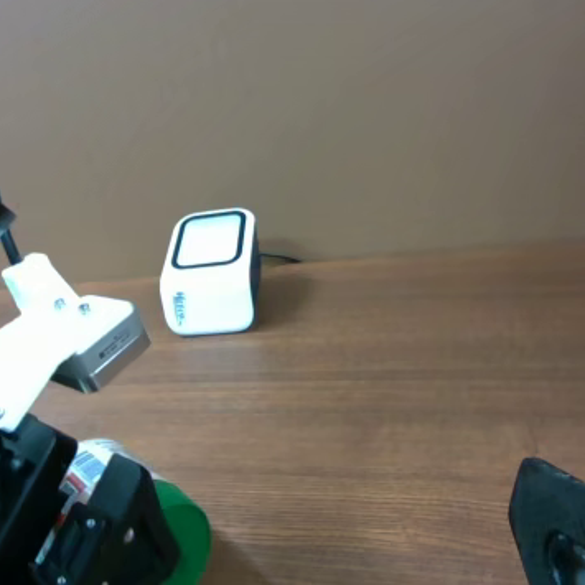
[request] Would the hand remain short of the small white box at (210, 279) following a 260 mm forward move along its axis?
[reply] yes
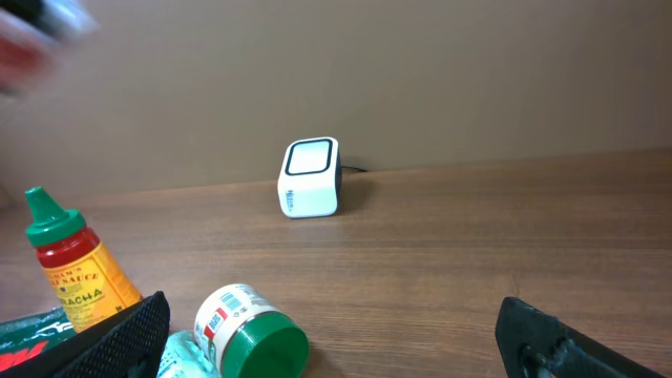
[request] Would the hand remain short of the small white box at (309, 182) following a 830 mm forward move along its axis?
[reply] no
